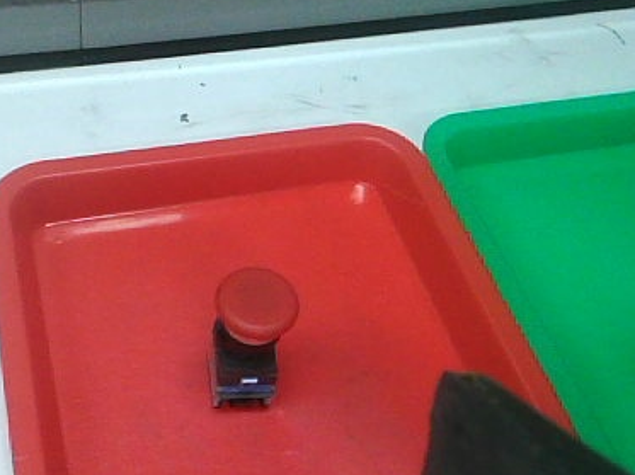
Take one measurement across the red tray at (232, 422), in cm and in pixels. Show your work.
Real size ≈ 25.9 cm
Edge pixels: (14, 448), (550, 386)
Apparent size = √((550 − 14)² + (448 − 386)²) = 540 px
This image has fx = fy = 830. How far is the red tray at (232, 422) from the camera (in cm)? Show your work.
Depth = focal length × real size ÷ apparent size = 830 × 25.9 ÷ 540 = 39.8 cm
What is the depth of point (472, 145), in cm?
53.3
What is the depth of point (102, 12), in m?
0.553
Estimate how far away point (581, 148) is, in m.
0.561
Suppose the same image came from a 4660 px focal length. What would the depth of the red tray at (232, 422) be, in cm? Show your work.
Depth = focal length × real size ÷ apparent size = 4660 × 25.9 ÷ 540 = 223.5 cm
